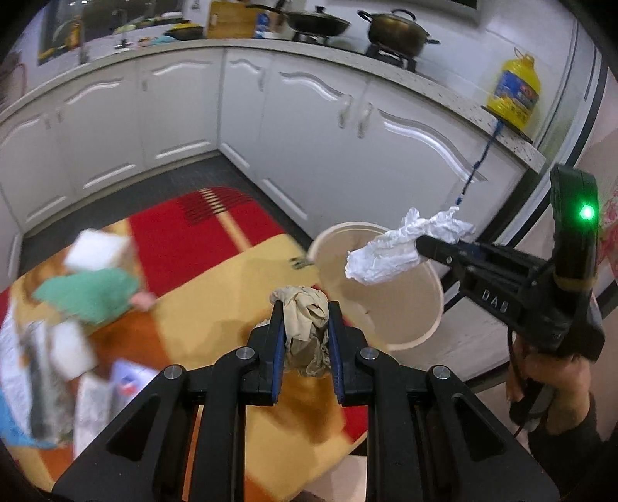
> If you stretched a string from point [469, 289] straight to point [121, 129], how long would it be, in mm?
1383
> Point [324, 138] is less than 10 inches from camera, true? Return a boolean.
false
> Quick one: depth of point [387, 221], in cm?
65.8
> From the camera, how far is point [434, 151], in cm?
46.2
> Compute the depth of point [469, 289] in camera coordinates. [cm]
11.0
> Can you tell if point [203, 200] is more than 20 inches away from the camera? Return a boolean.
false
